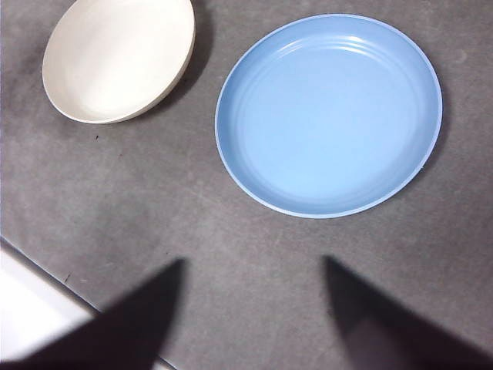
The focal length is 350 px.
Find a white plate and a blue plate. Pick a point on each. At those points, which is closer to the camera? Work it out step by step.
White plate: at (118, 58), depth ≈ 41.6 cm
Blue plate: at (330, 113), depth ≈ 33.4 cm
Compare the depths: 33.4 < 41.6
Closer: blue plate
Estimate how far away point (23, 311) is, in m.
0.364
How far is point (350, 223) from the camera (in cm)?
30.5
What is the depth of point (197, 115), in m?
0.377
